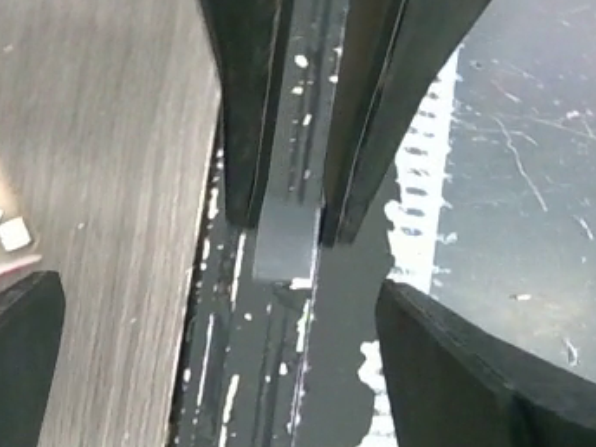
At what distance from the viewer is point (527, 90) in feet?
1.344

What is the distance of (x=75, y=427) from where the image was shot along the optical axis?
12.52 inches

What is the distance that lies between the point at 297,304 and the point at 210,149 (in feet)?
0.301

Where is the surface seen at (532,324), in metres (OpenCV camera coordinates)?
(0.132, 0.057, 0.402)

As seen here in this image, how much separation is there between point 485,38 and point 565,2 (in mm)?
62

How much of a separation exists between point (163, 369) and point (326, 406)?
0.285ft

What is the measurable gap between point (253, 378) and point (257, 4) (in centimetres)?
27.7

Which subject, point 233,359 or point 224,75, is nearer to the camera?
point 224,75

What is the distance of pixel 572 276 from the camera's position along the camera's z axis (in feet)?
1.356

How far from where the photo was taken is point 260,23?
0.318 ft

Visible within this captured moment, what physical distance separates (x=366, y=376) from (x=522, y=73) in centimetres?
19.8

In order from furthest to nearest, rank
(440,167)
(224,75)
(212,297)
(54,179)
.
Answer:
(440,167) → (212,297) → (54,179) → (224,75)

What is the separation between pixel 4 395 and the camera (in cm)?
10.0

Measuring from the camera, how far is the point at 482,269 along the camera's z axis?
393 millimetres

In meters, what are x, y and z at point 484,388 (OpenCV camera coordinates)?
(0.023, 0.021, 0.089)

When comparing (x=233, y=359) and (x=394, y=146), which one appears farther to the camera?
(x=233, y=359)

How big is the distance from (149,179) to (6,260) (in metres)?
0.079

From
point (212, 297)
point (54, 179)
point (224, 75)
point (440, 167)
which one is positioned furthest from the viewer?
point (440, 167)

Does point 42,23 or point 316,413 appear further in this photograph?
point 316,413

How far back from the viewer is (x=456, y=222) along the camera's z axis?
389 millimetres

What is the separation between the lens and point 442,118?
39.0cm

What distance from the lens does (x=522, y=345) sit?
0.399m

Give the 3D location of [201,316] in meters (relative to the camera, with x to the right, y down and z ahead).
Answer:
(-0.049, 0.047, 0.341)
